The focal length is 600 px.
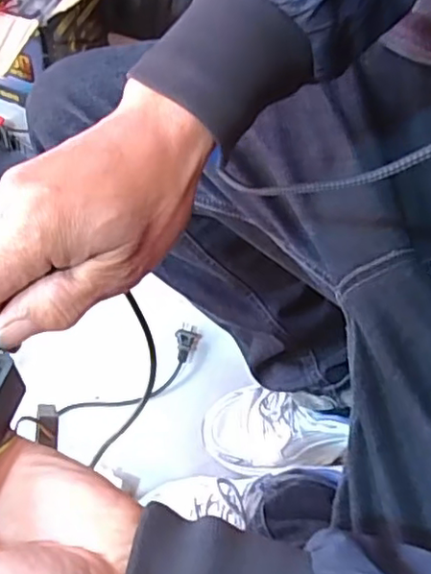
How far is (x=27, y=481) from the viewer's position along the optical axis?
264mm

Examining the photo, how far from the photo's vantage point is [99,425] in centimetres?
75.4

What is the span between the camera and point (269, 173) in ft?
1.47

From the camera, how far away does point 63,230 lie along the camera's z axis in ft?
0.82

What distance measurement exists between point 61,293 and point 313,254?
0.22m

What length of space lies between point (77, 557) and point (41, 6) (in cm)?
77.7

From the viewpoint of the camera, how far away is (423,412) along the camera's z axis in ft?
1.19

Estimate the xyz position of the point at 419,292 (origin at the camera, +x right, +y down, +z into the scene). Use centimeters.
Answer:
(11.6, -0.1, 39.0)

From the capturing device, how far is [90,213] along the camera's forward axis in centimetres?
25.3

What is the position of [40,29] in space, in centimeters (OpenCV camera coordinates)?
(-24.5, -36.4, 78.1)

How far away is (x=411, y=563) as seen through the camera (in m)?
0.28

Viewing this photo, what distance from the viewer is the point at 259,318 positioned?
2.006 ft

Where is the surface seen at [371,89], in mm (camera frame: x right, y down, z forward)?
(110, -147, 456)

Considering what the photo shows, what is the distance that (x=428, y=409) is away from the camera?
1.196 feet

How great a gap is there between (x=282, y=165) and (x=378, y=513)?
22.8 centimetres
